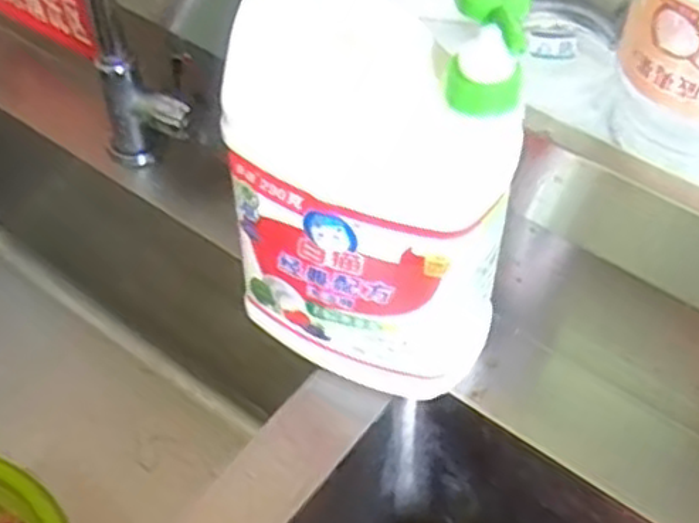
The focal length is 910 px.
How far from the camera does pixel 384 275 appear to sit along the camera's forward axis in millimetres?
456

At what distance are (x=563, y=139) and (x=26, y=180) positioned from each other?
0.635 m

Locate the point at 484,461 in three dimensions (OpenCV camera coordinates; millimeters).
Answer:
(91, 135, 612)

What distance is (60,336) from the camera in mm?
899

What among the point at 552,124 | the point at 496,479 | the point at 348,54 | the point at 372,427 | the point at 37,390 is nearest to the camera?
the point at 348,54

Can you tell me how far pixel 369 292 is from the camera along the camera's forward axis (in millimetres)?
467

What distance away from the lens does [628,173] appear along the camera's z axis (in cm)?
50.8

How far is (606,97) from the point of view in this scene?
53.6 centimetres

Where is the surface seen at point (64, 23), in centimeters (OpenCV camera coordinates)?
(-22.4, -18.8, 72.5)

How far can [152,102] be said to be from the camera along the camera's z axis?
0.631m

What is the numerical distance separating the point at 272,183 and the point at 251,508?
0.186 metres

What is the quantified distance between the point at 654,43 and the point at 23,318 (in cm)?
68.1

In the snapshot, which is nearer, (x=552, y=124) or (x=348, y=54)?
(x=348, y=54)

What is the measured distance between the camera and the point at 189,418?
2.760ft

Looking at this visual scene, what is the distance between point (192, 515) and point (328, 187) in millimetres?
205

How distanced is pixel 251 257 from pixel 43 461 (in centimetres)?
42.7

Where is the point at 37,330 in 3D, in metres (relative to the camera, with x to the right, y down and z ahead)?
(-0.304, 0.068, 0.903)

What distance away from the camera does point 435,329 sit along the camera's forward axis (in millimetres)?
488

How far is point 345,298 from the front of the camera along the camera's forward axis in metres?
0.482

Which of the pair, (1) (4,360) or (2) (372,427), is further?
(1) (4,360)

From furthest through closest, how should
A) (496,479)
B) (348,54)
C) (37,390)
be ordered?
(37,390) > (496,479) > (348,54)

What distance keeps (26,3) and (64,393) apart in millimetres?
357

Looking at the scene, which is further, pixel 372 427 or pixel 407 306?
pixel 372 427
